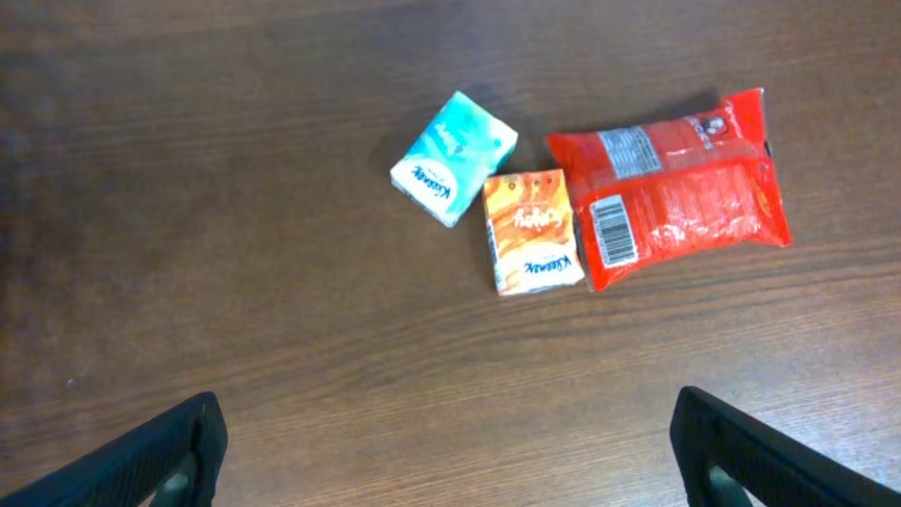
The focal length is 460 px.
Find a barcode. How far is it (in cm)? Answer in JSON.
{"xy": [608, 210], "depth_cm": 29.2}
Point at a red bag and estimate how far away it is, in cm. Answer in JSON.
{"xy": [670, 180], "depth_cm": 29.5}
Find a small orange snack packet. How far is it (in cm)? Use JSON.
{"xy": [527, 197], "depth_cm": 29.3}
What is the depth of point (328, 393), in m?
0.29
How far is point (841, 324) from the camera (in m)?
0.32
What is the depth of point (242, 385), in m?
0.28
